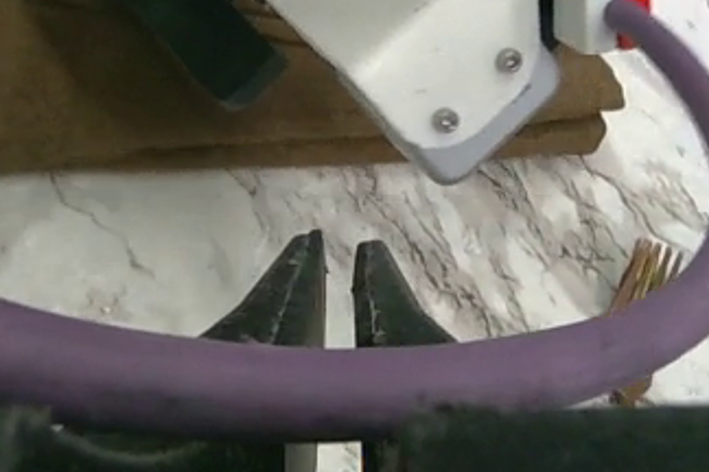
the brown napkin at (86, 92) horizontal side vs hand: left
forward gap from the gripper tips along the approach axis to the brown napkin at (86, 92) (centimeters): 12
